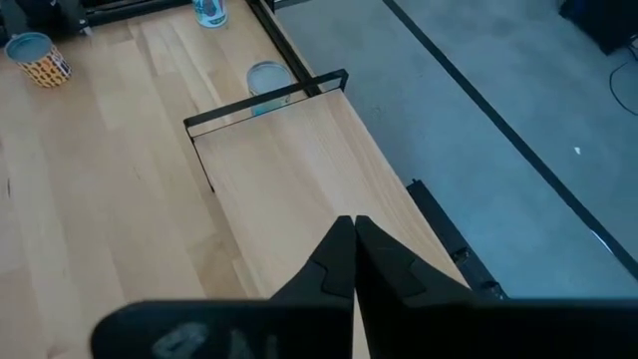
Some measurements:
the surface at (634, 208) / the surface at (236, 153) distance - 2.06 meters
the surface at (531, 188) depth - 1.57 meters
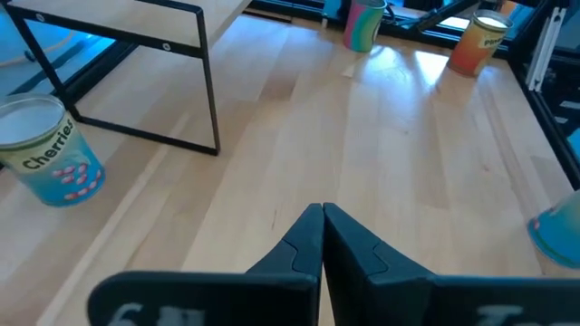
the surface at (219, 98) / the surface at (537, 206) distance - 0.47 meters
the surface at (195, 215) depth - 0.32 meters
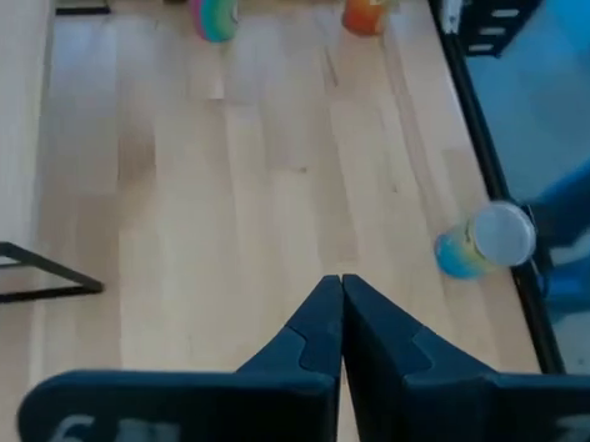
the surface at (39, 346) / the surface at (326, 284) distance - 0.46 meters
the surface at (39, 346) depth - 0.44 meters
